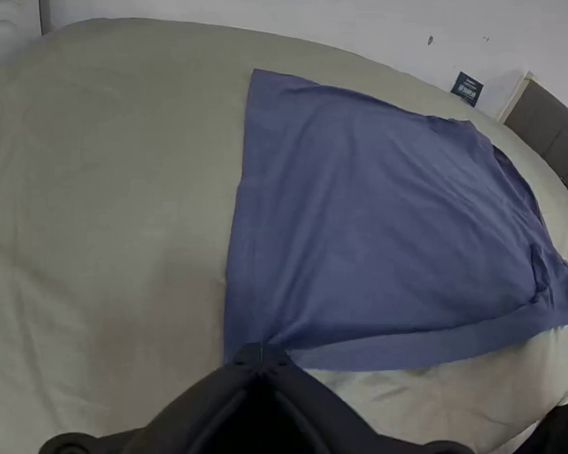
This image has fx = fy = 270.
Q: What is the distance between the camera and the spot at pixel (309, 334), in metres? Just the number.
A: 0.195
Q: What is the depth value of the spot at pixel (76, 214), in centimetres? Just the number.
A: 19.2
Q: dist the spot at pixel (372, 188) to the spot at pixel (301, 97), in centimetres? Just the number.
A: 19.3
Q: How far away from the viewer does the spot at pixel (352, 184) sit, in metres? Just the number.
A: 0.306
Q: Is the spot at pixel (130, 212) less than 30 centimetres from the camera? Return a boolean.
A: True
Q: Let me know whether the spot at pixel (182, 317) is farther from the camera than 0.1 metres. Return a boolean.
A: True
